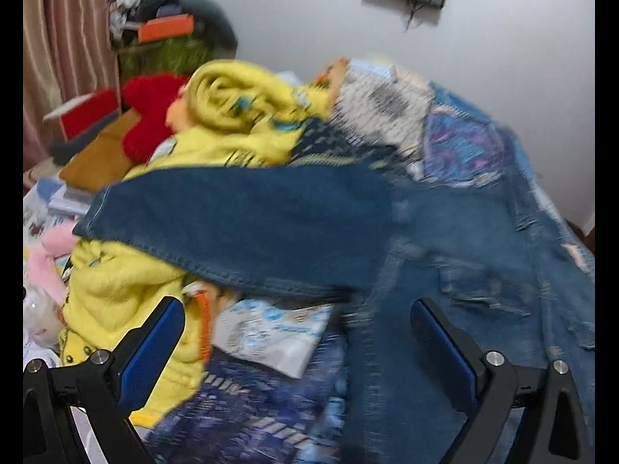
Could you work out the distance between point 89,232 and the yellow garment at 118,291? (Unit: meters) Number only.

0.116

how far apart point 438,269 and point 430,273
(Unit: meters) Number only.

0.012

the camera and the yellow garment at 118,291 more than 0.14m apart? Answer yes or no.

yes

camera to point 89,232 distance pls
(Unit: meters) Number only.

0.294

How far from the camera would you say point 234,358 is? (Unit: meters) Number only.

0.257

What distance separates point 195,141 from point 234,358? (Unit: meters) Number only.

0.359

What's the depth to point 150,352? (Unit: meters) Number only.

0.077

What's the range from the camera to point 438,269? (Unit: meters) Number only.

0.289

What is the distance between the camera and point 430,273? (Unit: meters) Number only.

0.287

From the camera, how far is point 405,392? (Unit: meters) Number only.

0.197

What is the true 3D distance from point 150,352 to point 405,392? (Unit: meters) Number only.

0.207

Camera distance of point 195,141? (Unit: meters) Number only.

0.428

